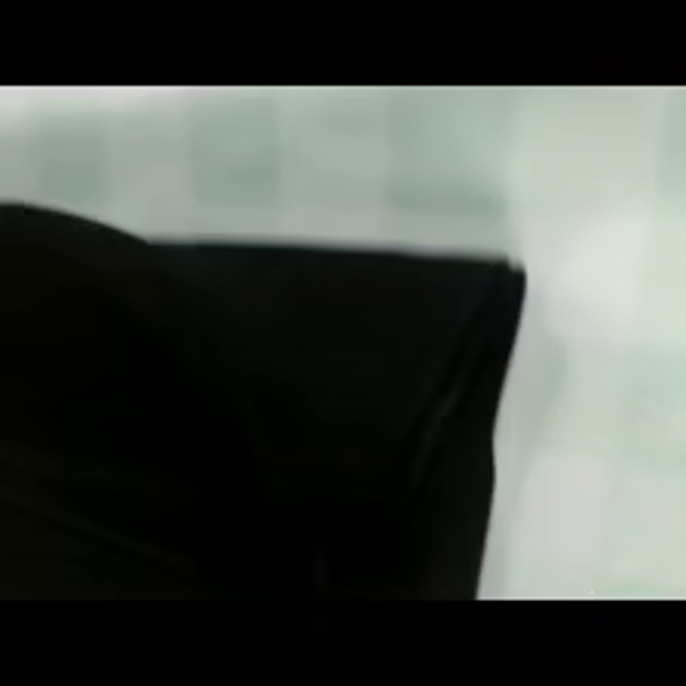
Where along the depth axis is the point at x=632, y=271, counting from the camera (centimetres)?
About 20.8 centimetres
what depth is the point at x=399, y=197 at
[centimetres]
About 23.2 centimetres
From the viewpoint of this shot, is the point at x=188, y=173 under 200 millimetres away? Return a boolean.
False
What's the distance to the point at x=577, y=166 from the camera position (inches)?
About 8.1 inches
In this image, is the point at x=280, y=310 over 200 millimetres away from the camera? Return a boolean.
True
